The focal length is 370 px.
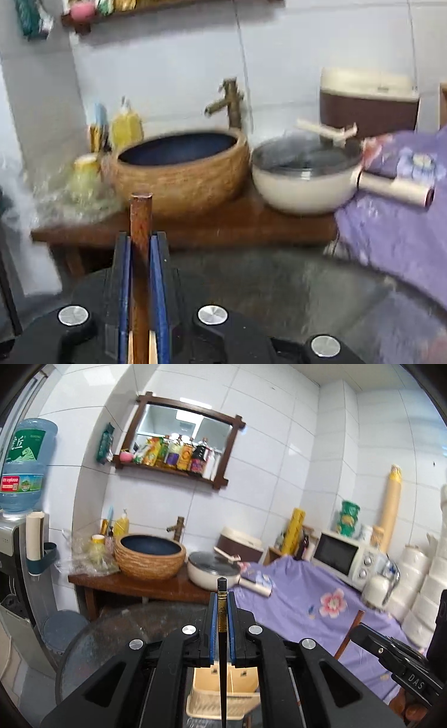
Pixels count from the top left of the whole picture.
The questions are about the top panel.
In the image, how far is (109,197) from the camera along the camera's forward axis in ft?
3.174

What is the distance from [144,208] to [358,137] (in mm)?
917

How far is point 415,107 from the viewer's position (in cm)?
92.8

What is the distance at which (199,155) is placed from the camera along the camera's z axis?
1.128 metres

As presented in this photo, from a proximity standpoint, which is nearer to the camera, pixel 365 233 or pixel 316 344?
pixel 316 344

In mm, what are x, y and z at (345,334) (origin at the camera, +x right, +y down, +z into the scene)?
(194, 228, 503)

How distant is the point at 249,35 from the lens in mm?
1112

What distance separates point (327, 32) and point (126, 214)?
830 mm

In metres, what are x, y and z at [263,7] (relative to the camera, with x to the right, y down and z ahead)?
(0.148, -0.542, 1.072)

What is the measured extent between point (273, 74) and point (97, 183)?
647 millimetres

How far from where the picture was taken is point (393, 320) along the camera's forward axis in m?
0.507

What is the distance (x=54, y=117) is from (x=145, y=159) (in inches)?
12.83

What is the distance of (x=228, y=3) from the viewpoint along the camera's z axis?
1077mm

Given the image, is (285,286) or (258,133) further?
(258,133)

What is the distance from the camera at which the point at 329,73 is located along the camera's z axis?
981 mm

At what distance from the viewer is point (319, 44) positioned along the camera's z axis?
3.615 ft

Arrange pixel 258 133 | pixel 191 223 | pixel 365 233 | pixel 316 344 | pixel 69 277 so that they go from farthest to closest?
pixel 258 133 > pixel 69 277 > pixel 191 223 > pixel 365 233 > pixel 316 344
